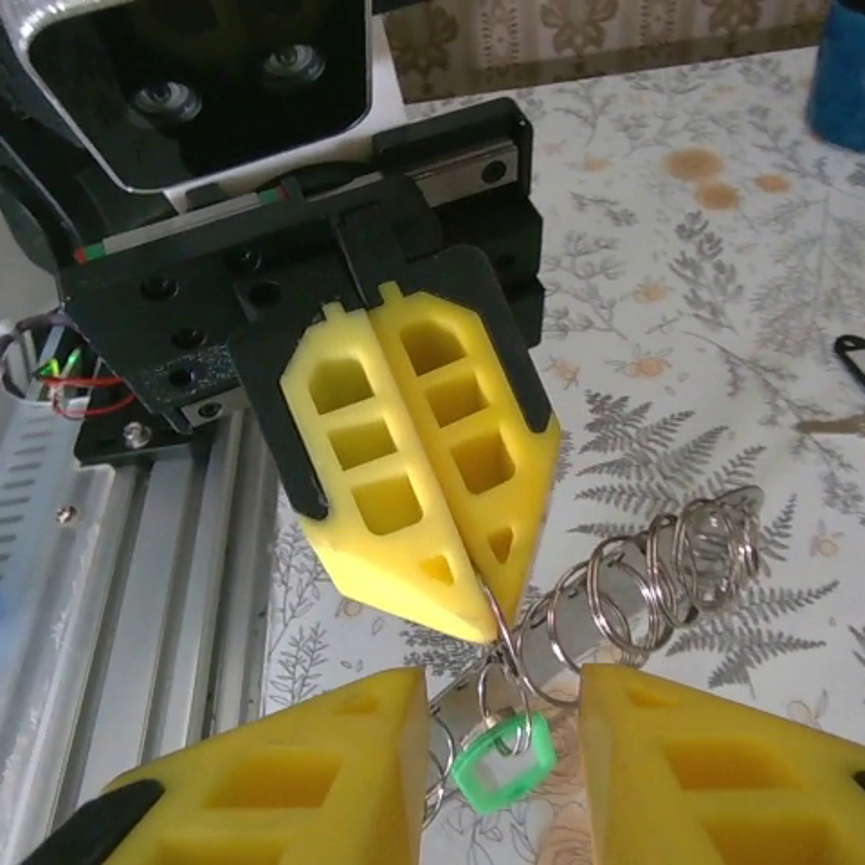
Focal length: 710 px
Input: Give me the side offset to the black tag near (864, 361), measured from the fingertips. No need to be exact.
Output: That's 19 centimeters right.
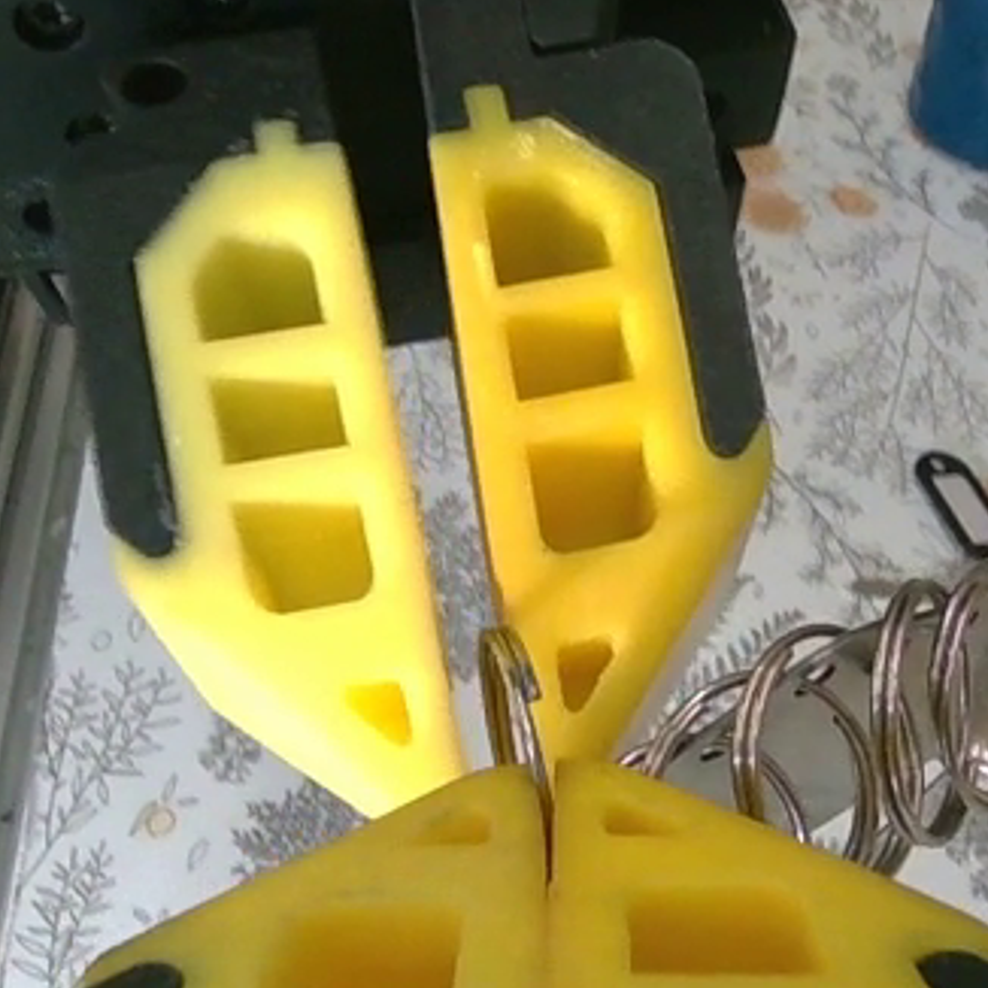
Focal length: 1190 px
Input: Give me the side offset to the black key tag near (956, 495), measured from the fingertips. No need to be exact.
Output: That's 15 centimeters right.
